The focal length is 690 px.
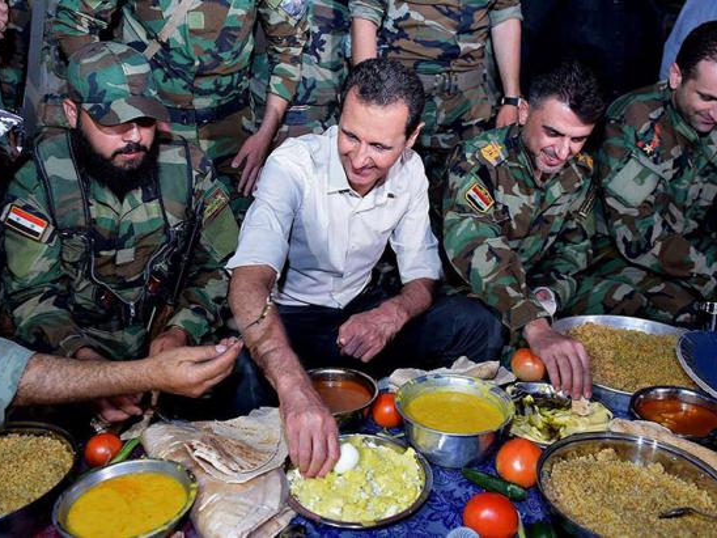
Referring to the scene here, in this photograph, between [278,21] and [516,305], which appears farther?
[278,21]

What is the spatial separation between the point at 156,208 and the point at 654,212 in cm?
281

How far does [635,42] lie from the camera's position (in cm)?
566

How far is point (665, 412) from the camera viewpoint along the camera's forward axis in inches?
94.7

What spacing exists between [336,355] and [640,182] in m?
2.08

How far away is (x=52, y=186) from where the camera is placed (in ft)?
9.48

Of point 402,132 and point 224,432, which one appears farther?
point 402,132

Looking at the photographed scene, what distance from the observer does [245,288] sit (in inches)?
100

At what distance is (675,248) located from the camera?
3.95 m

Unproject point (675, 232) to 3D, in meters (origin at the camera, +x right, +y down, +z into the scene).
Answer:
(1.94, -0.22, 4.20)

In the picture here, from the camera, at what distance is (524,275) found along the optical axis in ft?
10.7

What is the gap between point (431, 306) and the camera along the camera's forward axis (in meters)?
3.39

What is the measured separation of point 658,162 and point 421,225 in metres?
1.64

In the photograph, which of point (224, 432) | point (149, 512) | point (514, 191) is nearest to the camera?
point (149, 512)

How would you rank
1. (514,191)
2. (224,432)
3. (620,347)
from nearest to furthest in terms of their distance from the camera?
(224,432) → (620,347) → (514,191)

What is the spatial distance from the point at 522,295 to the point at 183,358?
5.33 feet

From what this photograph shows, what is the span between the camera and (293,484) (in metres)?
1.94

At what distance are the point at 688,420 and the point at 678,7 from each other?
4970mm

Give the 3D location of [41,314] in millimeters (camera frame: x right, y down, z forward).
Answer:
(-1284, 185, 2779)

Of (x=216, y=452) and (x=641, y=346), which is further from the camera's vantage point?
(x=641, y=346)

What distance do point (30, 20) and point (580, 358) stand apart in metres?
3.43

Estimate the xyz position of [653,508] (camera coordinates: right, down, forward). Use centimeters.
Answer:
(81, 66, 190)

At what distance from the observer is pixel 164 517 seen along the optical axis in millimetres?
1756
